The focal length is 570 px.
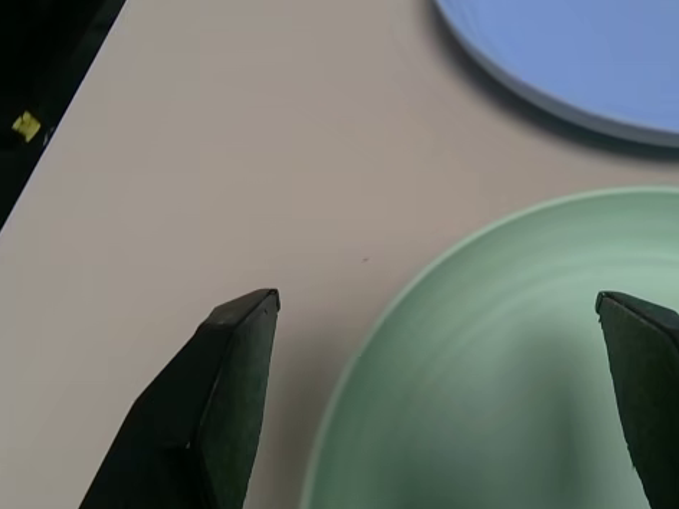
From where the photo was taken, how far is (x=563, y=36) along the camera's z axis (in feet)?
0.709

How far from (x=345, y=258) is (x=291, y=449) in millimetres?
62

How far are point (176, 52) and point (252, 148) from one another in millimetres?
67

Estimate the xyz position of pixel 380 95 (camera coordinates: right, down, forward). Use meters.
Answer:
(0.016, -0.062, 0.220)

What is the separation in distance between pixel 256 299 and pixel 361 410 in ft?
0.168

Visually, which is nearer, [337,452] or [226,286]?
[337,452]

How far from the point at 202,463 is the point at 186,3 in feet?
0.776

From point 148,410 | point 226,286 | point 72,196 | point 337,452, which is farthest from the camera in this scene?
point 72,196

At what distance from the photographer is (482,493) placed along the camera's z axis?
0.148 metres

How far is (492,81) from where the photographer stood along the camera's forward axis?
8.48 inches

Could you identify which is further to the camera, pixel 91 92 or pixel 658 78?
pixel 91 92

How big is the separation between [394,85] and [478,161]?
0.049 meters

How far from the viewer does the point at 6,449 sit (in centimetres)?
17.0

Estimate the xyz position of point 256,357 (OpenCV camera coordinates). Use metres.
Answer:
(-0.016, 0.020, 0.109)

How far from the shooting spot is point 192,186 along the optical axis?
0.683 ft

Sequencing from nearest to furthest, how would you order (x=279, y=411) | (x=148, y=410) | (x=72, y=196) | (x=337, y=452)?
(x=148, y=410), (x=337, y=452), (x=279, y=411), (x=72, y=196)

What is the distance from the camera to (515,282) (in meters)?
0.175

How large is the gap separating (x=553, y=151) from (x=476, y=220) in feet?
0.134

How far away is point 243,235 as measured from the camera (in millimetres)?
195

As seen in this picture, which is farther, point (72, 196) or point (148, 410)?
point (72, 196)

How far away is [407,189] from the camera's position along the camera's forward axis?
197 mm

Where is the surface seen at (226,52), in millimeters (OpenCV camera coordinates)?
(-47, -86, 241)

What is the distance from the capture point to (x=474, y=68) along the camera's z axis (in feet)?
0.721
